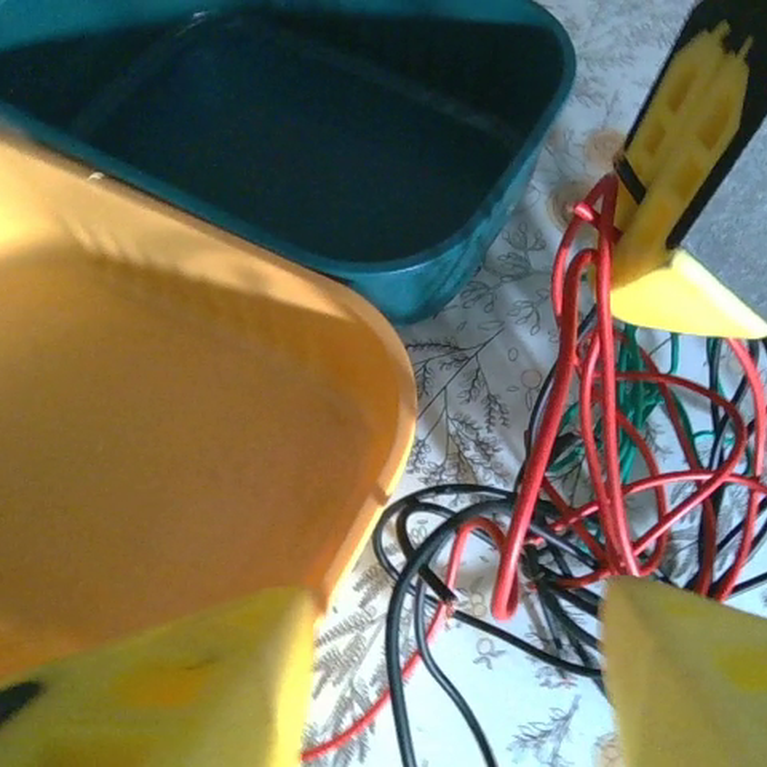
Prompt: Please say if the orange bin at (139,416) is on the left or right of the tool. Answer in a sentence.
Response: The lateral correction needed for the orange bin at (139,416) is to the left.

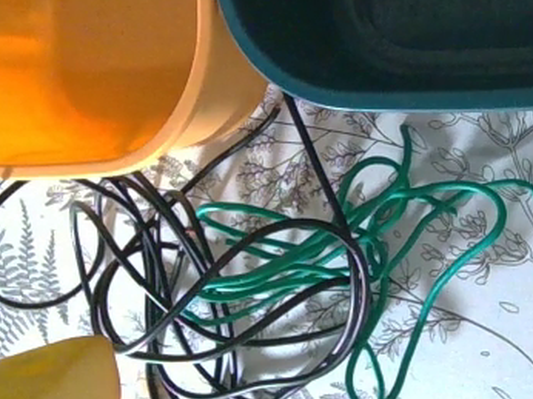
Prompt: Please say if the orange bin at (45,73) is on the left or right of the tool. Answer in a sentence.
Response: The lateral correction needed for the orange bin at (45,73) is to the left.

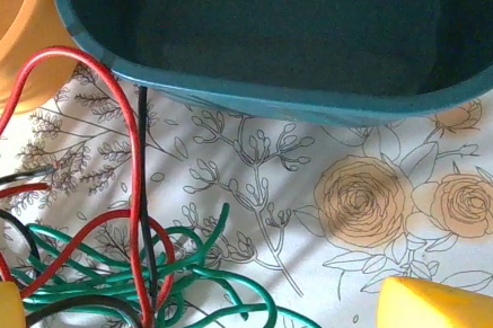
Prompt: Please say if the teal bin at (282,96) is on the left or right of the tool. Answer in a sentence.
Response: The lateral correction needed for the teal bin at (282,96) is to the right.

